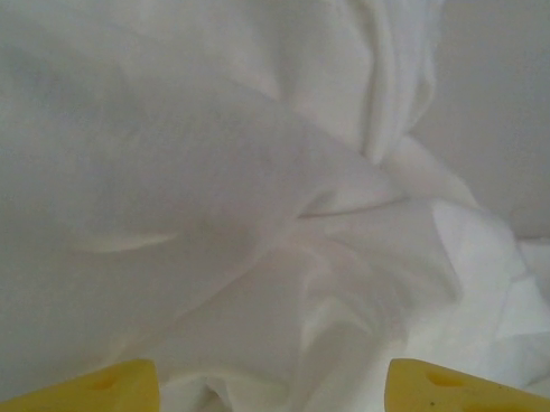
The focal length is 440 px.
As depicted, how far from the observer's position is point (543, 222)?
29.1 cm

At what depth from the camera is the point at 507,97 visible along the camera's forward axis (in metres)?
0.26

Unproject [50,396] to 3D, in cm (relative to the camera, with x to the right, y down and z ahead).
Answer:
(-3.8, 3.3, 7.3)

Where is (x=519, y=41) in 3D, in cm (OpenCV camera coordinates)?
(14.3, -9.6, 26.1)

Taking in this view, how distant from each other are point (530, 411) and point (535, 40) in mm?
268

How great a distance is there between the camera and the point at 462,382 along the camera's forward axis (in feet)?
0.25

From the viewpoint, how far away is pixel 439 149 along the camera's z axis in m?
0.23

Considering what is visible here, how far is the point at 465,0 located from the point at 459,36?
19mm

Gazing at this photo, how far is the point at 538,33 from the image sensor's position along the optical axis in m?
0.27

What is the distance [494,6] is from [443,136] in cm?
8.3

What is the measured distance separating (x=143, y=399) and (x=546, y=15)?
310mm

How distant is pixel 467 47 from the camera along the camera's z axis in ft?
0.78

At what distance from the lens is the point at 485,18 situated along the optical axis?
0.24 meters

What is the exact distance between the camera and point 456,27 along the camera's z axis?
0.759ft

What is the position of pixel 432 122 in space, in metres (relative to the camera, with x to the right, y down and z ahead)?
(0.080, -0.042, 0.227)

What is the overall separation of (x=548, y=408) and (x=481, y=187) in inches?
7.96

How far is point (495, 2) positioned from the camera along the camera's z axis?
0.25 metres
